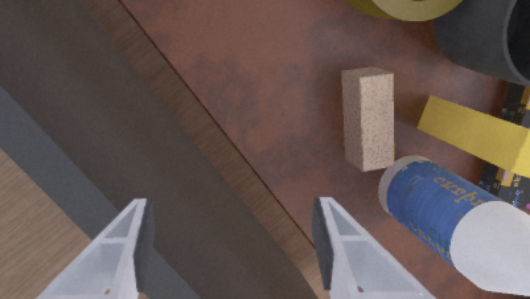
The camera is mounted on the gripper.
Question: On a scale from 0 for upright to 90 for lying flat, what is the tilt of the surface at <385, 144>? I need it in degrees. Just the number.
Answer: 90

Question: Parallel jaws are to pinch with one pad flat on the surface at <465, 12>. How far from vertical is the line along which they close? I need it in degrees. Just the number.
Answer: 88

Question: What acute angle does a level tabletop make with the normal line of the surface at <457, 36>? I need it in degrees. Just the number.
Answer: 3

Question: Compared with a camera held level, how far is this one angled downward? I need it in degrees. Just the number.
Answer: 66

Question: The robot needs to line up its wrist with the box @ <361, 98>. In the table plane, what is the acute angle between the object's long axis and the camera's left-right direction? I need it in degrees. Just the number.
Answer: 85

